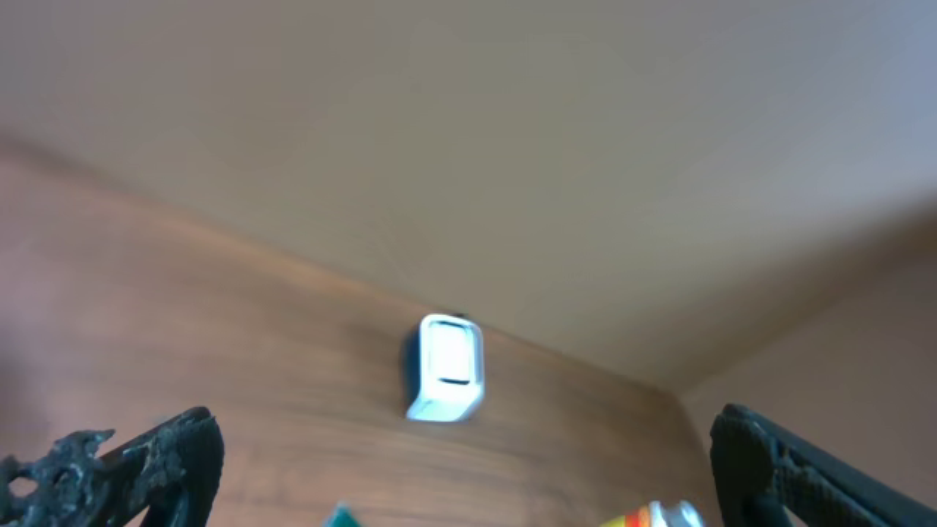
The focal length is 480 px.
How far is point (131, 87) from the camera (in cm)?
48.6
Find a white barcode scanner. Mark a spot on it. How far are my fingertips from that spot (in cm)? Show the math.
Where the fingertips would meet: at (464, 433), depth: about 9.5 cm
White barcode scanner: at (444, 365), depth: about 60.7 cm
Ahead = object depth - fingertip depth = 60.7 - 9.5 = 51.2 cm
Right of the fingertips: about -3.1 cm
Down from the fingertips: about 9.4 cm
Total distance = sqrt(ahead^2 + right^2 + down^2) = sqrt(51.2^2 + (-3.1)^2 + 9.4^2) = 52.1 cm
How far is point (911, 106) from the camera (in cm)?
60.5
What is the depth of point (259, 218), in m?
0.622
